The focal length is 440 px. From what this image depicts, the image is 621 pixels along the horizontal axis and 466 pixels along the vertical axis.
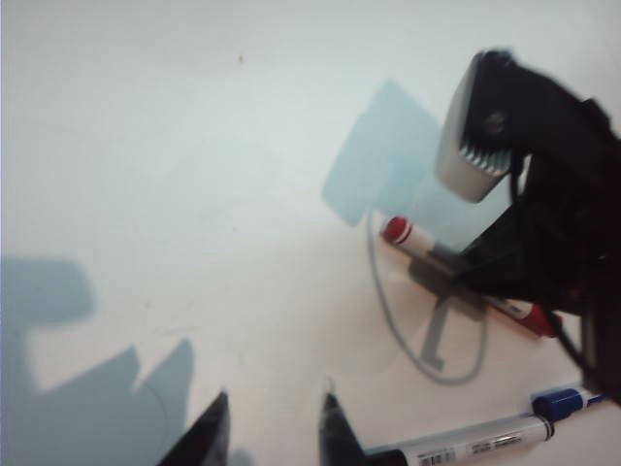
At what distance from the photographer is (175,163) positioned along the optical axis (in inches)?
8.92

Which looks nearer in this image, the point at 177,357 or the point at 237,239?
the point at 177,357

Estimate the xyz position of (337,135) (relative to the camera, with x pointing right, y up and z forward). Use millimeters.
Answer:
(12, 62, 278)

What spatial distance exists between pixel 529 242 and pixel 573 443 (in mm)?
175

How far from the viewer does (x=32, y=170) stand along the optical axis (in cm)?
19.7

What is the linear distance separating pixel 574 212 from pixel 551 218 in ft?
0.03

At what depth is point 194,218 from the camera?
224 mm

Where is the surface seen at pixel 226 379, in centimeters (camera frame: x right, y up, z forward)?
(-4.4, -6.9, 21.0)

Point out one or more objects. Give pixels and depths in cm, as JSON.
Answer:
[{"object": "black marker", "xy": [475, 438], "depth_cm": 24.5}]

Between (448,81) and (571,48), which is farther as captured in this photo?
(571,48)

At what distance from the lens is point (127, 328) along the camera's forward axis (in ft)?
0.65

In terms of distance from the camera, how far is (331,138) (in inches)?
10.83

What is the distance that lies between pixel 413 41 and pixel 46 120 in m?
0.25

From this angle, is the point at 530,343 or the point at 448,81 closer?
the point at 530,343

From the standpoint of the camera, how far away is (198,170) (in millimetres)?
231

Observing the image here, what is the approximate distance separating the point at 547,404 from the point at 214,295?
8.58 inches

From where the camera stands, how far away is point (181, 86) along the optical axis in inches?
9.41

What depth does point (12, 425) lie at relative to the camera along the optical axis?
0.17 metres
